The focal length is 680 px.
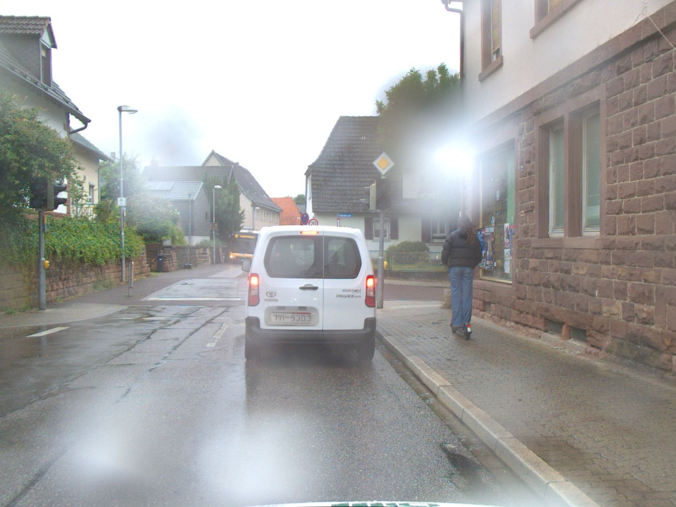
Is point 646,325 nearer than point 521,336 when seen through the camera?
Yes

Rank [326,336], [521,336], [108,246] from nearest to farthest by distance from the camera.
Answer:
[326,336]
[521,336]
[108,246]

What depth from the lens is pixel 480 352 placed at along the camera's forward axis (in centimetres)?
931

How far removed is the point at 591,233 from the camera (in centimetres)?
920

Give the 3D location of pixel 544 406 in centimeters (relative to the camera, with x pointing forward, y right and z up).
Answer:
(622, 189, -133)

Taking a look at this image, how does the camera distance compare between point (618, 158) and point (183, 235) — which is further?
point (183, 235)

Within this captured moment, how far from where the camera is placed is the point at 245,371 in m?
8.63

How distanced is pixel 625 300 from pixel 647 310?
475 millimetres

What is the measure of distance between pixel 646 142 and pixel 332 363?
4.49 metres

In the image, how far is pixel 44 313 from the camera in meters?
16.3

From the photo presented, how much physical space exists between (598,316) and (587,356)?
1.67ft

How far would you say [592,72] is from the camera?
28.4 ft

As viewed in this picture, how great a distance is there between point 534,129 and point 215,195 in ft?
189

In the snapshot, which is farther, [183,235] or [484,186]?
[183,235]

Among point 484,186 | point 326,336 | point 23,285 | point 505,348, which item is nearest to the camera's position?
point 326,336

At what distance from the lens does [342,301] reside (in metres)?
8.80

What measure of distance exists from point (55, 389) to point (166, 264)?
101 feet

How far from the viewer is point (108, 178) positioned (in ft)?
157

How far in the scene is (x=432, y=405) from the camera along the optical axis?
23.2ft

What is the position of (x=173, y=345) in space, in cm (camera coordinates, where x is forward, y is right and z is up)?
(1074, -257, -138)

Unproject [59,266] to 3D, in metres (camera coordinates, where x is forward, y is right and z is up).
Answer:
(18.83, -7.64, -0.34)

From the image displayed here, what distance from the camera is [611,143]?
8.19 meters

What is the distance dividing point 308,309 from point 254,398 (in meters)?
1.26
